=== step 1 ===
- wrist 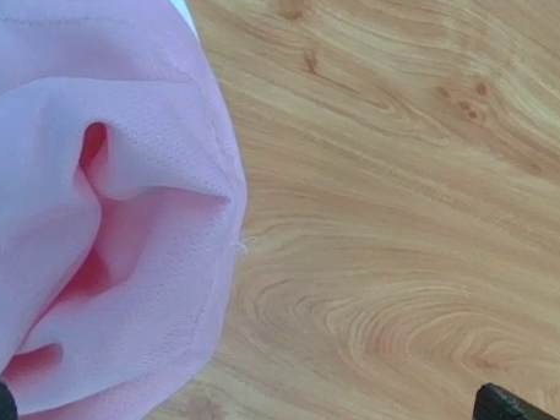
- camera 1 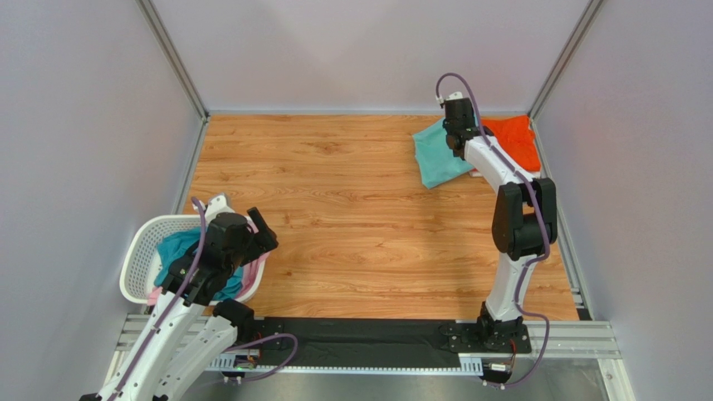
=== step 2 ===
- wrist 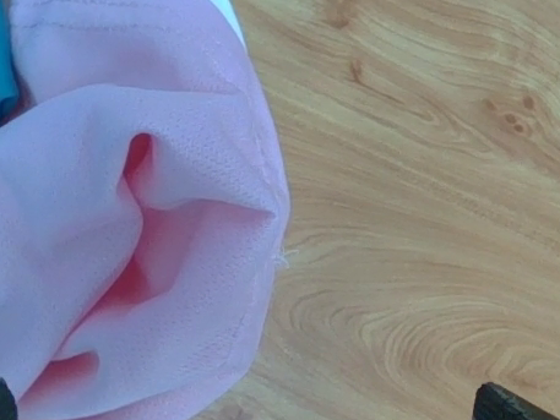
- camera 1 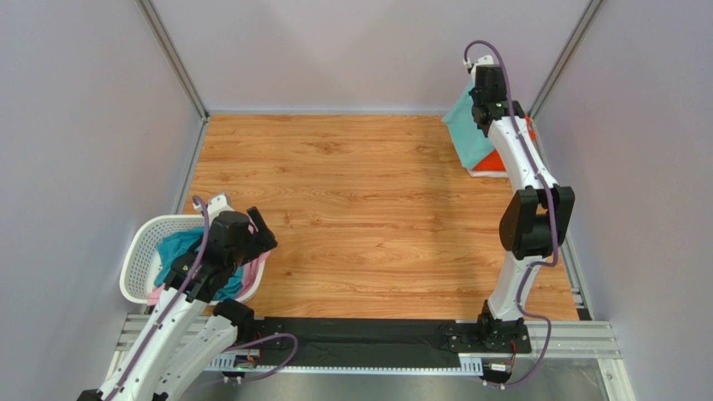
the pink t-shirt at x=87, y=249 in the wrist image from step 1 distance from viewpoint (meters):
0.190
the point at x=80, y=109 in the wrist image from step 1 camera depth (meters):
0.163
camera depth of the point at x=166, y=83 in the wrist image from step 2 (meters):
0.186
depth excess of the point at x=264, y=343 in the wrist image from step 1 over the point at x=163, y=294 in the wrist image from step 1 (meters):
0.127
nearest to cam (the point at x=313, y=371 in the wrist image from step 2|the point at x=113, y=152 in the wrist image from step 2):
point at x=113, y=152 in the wrist image from step 2
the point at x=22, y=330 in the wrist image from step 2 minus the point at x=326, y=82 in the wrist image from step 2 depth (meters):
-0.119
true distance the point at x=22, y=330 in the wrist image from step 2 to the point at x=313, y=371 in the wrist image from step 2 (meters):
0.143
